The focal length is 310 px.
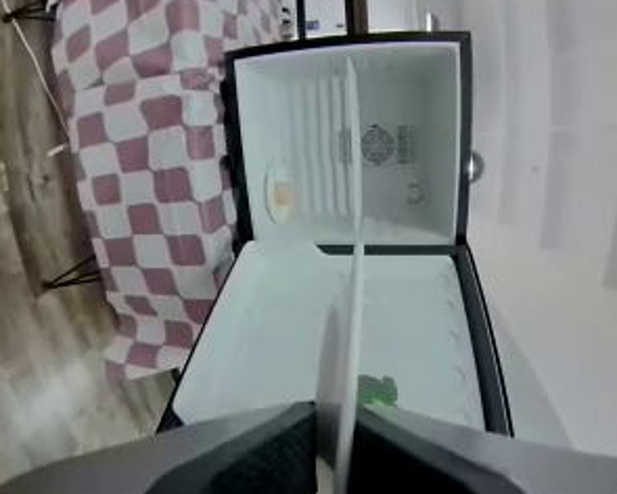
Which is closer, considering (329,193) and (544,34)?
(329,193)

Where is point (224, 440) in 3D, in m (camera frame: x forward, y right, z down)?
(0.076, -0.023, 0.052)

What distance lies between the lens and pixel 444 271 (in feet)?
1.66

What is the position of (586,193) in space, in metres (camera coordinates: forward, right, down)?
(2.580, 2.879, -0.578)

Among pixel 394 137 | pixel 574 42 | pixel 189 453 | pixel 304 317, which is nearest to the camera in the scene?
pixel 189 453

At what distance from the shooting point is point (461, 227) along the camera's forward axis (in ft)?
1.83

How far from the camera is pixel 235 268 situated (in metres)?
0.52

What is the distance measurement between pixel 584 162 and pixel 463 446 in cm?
385.1

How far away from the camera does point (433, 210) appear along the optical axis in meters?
0.69

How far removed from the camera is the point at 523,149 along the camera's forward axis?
10.168 ft

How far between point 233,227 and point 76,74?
46.5 centimetres

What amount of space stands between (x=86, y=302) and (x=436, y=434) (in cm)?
130.3

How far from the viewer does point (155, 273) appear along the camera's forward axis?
24.70 inches

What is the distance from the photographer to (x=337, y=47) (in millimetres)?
500

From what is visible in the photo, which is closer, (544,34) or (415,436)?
(415,436)

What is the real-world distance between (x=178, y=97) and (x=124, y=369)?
0.61m

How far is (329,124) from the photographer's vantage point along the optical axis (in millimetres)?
741

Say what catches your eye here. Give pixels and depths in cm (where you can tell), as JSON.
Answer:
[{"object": "plate", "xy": [339, 352]}, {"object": "open fridge", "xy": [352, 139], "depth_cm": 70.5}]
